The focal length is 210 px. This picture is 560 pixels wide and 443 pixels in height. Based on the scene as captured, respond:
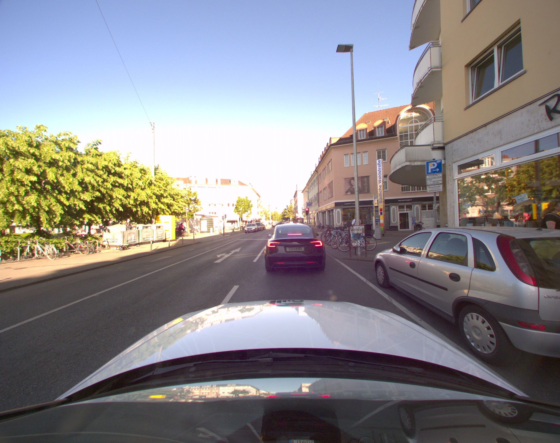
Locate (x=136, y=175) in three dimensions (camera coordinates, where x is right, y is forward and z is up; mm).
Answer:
(-11455, 16287, 3445)

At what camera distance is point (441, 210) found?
35.4ft

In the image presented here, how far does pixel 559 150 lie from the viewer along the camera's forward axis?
504 cm

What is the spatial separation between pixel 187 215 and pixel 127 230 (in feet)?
67.7

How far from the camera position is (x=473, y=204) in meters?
8.19

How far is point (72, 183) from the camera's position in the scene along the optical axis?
38.1 feet

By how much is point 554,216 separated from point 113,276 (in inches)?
463

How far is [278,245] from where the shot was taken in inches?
230

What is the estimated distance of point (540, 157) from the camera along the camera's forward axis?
5425mm

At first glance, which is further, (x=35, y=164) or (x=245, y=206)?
(x=245, y=206)

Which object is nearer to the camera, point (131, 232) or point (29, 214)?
point (29, 214)

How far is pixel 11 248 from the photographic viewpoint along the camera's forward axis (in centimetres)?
965

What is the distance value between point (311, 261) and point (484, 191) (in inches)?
309

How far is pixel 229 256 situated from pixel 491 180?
36.6 feet

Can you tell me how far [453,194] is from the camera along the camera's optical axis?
27.1ft

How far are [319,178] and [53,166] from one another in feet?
111

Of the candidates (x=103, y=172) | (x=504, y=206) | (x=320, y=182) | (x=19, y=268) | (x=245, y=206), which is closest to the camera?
(x=504, y=206)

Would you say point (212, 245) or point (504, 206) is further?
point (212, 245)

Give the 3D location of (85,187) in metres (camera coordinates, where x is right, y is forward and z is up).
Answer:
(-13.48, 14.25, 2.19)

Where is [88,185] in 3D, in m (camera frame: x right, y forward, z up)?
(-12.01, 12.86, 2.10)

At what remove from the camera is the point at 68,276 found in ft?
23.9

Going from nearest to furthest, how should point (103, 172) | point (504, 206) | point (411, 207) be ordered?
point (504, 206), point (103, 172), point (411, 207)

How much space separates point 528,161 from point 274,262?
7478 millimetres
